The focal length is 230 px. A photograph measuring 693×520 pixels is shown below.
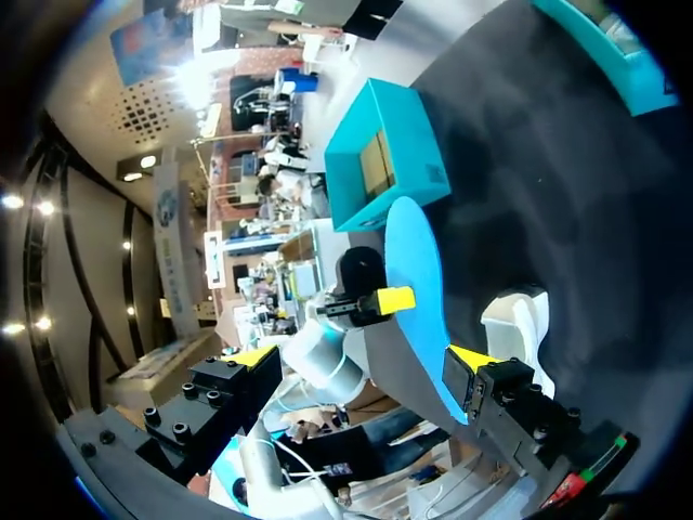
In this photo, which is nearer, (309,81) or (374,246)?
(374,246)

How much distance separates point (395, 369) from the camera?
749 mm

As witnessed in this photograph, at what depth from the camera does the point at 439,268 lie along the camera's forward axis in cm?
18.9

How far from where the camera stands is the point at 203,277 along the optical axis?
5.373 metres

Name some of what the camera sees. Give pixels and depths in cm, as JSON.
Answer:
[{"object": "shoe", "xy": [520, 326], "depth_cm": 24.6}, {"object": "insole", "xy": [417, 282], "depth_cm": 21.6}]

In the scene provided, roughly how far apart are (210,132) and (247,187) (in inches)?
80.14

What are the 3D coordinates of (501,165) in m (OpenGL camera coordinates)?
(0.243, 0.176, -0.315)

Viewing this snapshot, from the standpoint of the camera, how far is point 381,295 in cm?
23.8

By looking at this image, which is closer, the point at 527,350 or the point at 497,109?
the point at 527,350

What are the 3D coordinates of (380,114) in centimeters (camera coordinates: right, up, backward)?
(3.6, 30.3, -38.1)

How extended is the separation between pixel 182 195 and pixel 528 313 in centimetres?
712.3

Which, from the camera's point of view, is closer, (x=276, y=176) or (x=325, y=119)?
(x=276, y=176)

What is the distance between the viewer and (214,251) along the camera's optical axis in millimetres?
5475

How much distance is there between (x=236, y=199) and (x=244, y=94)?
3080mm

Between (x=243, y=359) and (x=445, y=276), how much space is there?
47.6 cm

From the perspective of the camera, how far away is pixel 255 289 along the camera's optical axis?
2495 millimetres

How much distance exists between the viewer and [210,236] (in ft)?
17.617

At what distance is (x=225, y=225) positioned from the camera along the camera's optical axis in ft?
18.306
